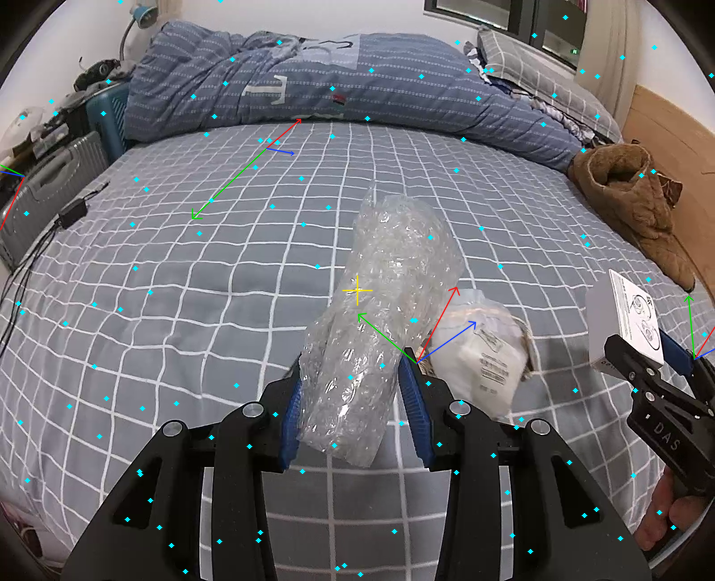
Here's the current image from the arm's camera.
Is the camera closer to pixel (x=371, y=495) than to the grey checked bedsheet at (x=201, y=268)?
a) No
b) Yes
b)

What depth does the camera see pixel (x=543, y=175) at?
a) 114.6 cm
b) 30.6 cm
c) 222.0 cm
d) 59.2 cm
d)

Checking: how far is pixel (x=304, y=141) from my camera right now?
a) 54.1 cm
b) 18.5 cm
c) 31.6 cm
a)

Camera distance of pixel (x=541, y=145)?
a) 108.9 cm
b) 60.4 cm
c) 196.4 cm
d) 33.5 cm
b)

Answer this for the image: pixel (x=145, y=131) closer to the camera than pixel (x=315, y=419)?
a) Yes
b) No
b)

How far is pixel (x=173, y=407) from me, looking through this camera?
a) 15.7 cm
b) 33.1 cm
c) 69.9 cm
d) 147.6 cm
a)

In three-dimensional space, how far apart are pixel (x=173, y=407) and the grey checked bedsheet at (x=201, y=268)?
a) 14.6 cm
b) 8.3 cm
a)

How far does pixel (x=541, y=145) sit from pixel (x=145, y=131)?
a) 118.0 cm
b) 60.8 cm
a)

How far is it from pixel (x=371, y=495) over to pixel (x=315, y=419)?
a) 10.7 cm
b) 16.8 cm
a)

